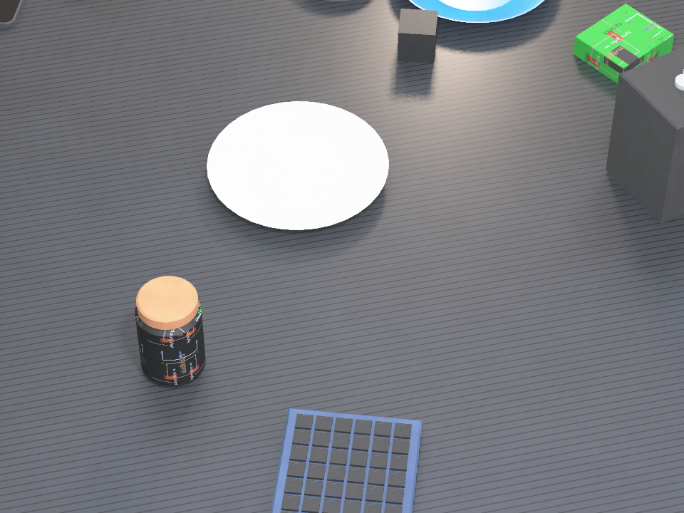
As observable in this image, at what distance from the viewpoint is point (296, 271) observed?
6.582 feet

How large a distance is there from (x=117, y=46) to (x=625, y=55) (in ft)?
1.920

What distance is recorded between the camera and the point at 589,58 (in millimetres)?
2214

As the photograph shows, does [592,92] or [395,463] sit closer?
[395,463]

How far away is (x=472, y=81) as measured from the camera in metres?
2.202

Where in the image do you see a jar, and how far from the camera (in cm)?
[169, 331], 184.0 cm

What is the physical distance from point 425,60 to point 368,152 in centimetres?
17.4

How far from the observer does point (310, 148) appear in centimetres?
212.3

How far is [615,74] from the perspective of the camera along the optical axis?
86.35 inches

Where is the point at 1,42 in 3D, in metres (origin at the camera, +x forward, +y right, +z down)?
(2.248, -0.396, -0.249)

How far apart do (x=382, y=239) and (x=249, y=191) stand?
0.515ft

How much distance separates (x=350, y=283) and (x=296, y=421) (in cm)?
19.9

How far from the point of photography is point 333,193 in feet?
6.815

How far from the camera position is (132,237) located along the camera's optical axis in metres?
2.039

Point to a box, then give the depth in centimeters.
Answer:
(622, 42), 220.6 centimeters

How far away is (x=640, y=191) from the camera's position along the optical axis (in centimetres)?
205.8

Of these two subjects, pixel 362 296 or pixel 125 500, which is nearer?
pixel 125 500

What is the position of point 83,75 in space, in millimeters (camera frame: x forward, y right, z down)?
(2210, -296, -207)

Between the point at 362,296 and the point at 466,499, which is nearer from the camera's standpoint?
the point at 466,499
